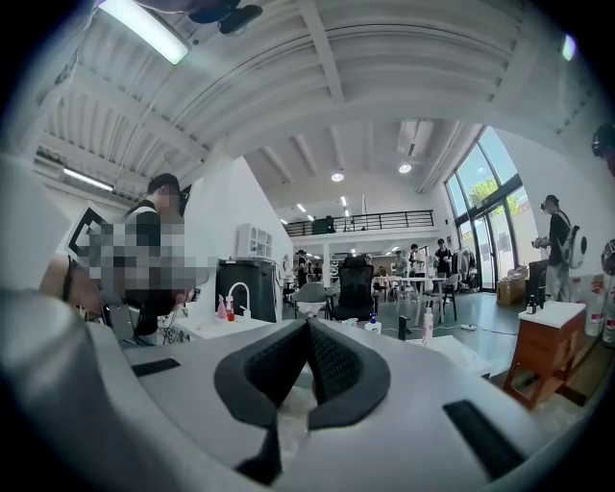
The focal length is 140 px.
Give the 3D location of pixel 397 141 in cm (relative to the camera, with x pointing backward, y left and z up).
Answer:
(-419.7, -329.4, 392.4)

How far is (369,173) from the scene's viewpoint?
622.9 centimetres

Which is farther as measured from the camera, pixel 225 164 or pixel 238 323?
pixel 225 164

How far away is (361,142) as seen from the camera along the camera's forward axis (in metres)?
4.59

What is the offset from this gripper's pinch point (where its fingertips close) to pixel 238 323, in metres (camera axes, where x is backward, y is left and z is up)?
(-0.893, 0.545, -0.550)

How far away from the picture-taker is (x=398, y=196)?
5.89 meters

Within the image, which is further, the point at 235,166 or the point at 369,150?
the point at 369,150

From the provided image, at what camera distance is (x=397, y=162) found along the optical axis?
519.8 centimetres

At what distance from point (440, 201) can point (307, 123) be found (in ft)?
20.96

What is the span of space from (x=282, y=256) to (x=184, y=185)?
10.194 ft

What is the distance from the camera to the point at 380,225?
19.607ft

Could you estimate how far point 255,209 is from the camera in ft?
10.66

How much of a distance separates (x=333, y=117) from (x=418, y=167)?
624.6cm

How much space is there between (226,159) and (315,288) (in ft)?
6.48

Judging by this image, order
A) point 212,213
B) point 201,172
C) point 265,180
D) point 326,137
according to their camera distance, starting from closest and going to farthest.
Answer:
1. point 212,213
2. point 201,172
3. point 326,137
4. point 265,180

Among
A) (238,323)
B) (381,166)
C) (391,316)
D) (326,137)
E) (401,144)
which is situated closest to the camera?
(238,323)

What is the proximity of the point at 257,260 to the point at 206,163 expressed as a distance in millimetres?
1556

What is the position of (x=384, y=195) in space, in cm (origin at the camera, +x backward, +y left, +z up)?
(-605.8, -351.7, 238.3)

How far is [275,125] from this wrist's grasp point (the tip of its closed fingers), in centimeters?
168.7

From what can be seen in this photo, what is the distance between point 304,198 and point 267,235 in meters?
4.20

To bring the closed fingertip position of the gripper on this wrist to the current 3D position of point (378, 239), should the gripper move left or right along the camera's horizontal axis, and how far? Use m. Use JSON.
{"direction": "right", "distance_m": 2.895}

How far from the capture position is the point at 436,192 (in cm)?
470.0

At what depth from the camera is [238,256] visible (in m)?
2.68

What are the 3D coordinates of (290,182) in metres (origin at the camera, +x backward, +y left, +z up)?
(-6.971, 0.927, 3.302)

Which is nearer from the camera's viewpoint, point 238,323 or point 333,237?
point 238,323

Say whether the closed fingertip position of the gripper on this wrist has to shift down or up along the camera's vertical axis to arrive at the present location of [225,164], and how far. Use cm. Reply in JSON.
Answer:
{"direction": "up", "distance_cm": 106.6}

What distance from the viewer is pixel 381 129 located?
385.6cm
